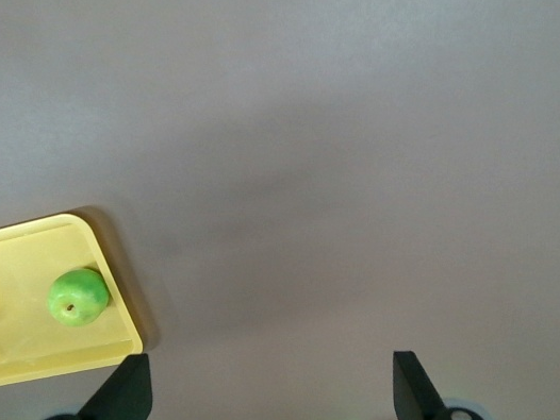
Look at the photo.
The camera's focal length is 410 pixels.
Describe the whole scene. A green apple sits in a yellow tray at the left edge of a plain grey surface. Two dark gripper fingers reach in from the bottom of the view, and the rest of the surface is empty.
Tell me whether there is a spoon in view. No, there isn't.
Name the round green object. An apple.
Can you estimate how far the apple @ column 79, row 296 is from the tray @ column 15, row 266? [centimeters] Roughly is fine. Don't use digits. Sixteen centimetres
